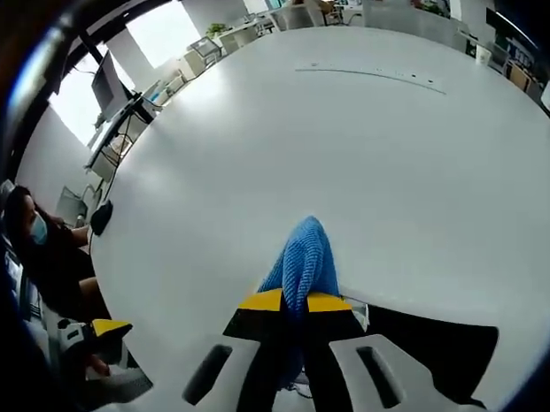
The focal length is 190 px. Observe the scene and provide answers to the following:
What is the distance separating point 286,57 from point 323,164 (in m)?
0.405

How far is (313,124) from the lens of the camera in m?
0.211

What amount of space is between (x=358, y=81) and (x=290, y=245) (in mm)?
294

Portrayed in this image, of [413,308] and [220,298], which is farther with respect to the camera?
[220,298]

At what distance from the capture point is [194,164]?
0.250 metres

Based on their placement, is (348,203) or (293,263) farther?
(348,203)

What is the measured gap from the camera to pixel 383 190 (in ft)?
0.478

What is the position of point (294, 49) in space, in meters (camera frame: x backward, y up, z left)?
(-0.404, 0.467, -0.051)

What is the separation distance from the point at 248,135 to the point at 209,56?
10.888ft

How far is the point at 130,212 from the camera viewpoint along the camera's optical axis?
0.876 ft

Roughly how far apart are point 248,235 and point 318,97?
0.718 ft

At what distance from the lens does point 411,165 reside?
145 millimetres

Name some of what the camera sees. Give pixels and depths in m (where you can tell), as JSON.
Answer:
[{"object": "dark mirror", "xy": [433, 342]}, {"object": "blue cleaning cloth", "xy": [302, 258], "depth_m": 0.099}, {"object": "white table", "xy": [344, 143], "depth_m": 0.183}]

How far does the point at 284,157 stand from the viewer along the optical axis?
0.650 ft

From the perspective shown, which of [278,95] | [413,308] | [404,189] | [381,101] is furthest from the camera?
[278,95]

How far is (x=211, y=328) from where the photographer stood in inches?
5.37

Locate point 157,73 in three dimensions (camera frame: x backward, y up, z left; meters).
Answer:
(-2.617, 2.823, 2.561)

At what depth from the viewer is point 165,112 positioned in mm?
466
